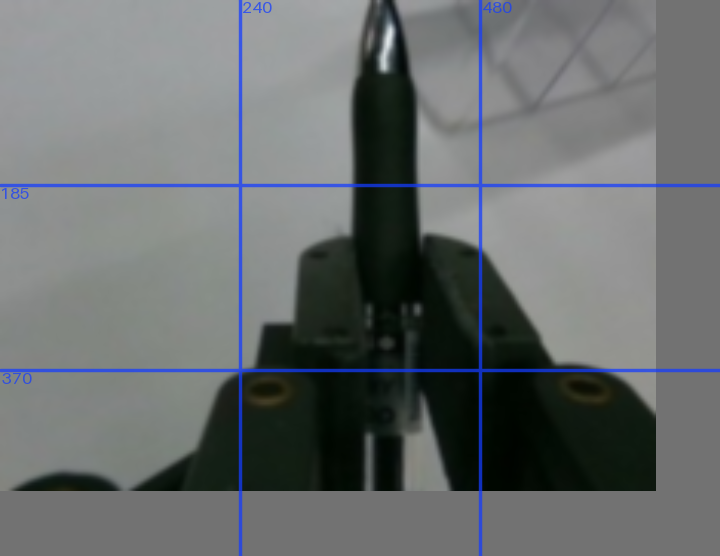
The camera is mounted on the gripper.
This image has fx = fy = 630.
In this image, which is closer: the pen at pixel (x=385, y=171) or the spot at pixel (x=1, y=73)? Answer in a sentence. Comparing the pen at pixel (x=385, y=171) and the spot at pixel (x=1, y=73), the smaller distance from the camera belongs to the pen at pixel (x=385, y=171).
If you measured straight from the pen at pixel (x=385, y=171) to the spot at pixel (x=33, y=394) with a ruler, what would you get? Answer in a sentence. The actual distance between the pen at pixel (x=385, y=171) and the spot at pixel (x=33, y=394) is close to 11.8cm.
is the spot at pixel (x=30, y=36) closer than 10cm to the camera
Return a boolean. false
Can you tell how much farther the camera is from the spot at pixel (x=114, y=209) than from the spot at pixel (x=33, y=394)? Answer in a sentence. With the spot at pixel (x=33, y=394) set to zero depth, the spot at pixel (x=114, y=209) sits at 3.0cm.
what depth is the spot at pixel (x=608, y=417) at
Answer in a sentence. The distance between the lens and the spot at pixel (x=608, y=417) is 6.1cm.
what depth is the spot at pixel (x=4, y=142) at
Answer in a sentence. In camera coordinates, the spot at pixel (x=4, y=142) has a depth of 19.3cm.
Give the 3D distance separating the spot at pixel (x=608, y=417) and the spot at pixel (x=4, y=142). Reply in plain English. Straight-line distance, the spot at pixel (x=608, y=417) to the spot at pixel (x=4, y=142): 18.9cm.
